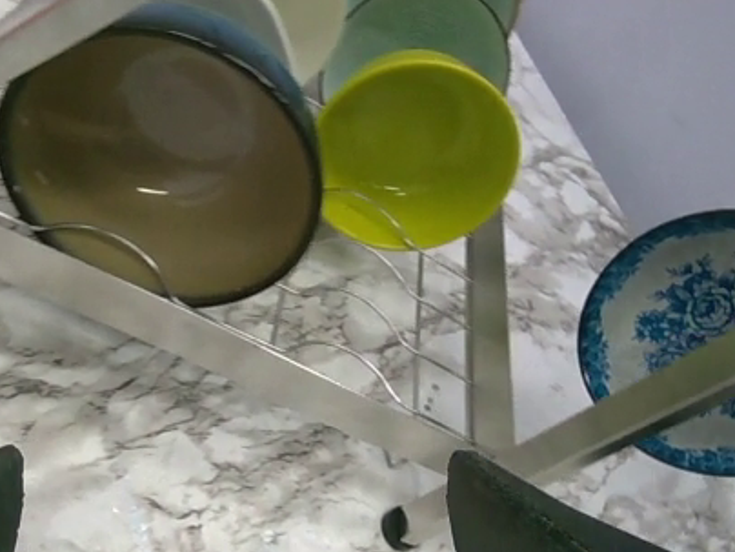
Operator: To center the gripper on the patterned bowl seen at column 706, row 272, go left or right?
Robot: Right.
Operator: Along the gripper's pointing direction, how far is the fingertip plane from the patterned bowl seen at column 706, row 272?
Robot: About 0.164 m.
